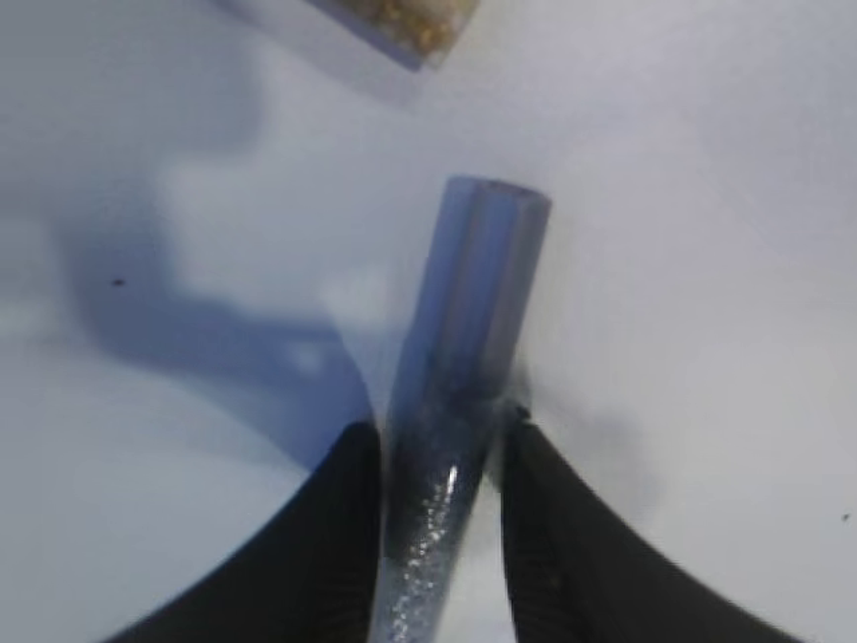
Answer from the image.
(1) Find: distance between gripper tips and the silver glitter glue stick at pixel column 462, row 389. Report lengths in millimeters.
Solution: 26 millimeters
